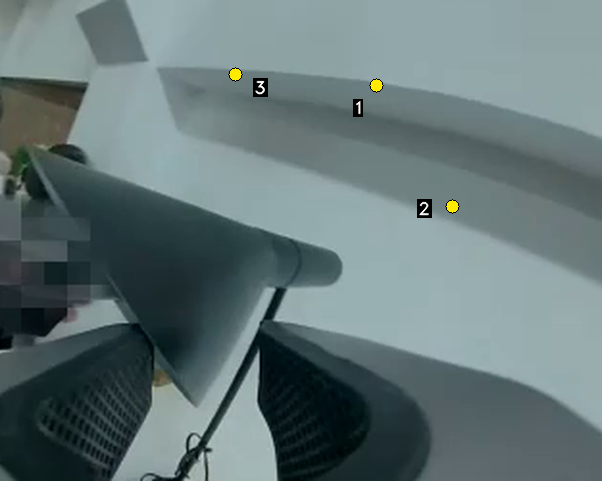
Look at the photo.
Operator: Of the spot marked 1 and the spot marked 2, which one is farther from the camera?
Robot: The spot marked 2 is farther.
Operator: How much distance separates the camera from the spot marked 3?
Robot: Approximately 572 millimeters.
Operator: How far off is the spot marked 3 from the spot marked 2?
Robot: Just about 525 millimeters.
